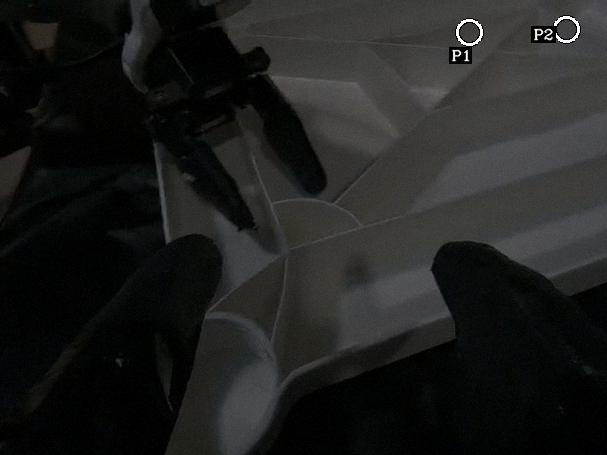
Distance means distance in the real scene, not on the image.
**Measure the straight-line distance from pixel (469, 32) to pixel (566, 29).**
8.6 cm.

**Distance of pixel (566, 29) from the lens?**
33.9 cm.

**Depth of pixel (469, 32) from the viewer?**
34.8 cm.

